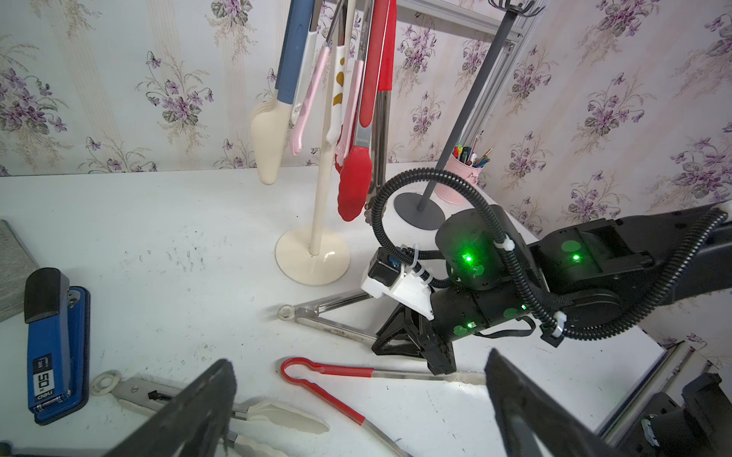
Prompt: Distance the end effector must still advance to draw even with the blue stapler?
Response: around 157 mm

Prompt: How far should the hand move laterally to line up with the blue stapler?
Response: 341 mm left

